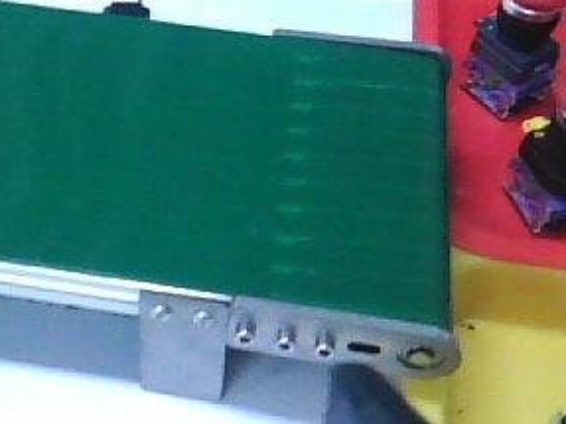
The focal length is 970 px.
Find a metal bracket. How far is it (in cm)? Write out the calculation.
Location: (180, 324)
Endpoints: (140, 343), (225, 347)
Apparent size = √((225 - 140)² + (347 - 343)²) = 85 px
True size ≈ 3.2 cm
Distance = focal length · true size / apparent size = 970 · 3.2 / 85 = 36.5 cm
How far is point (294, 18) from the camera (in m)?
0.559
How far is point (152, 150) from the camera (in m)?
0.392
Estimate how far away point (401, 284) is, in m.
0.346
